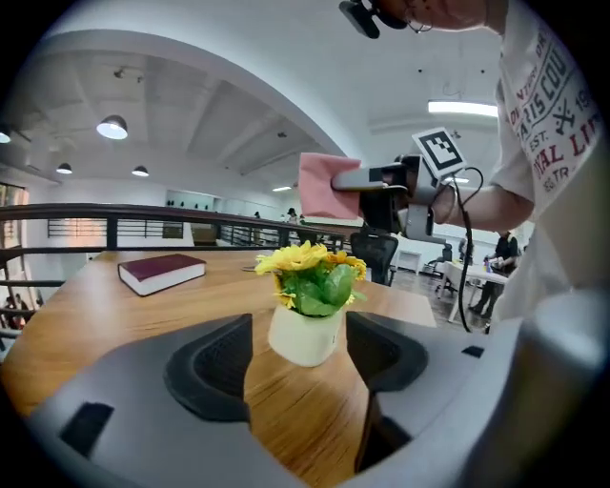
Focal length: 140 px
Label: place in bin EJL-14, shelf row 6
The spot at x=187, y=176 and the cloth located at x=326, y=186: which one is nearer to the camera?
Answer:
the cloth located at x=326, y=186
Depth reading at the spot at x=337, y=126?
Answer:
1674 millimeters
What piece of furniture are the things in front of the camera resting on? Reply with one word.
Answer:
Table
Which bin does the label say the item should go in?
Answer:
Bin EJL-14
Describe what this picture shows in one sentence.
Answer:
A gripper reaches toward a small pot of yellow flowers on a wooden table with a dark red book, while a person beside it holds another gripper with a pink cloth in a large, bright indoor space.
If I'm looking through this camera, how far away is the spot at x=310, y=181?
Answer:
215 millimeters
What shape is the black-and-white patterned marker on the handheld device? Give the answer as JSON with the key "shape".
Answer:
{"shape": "square"}
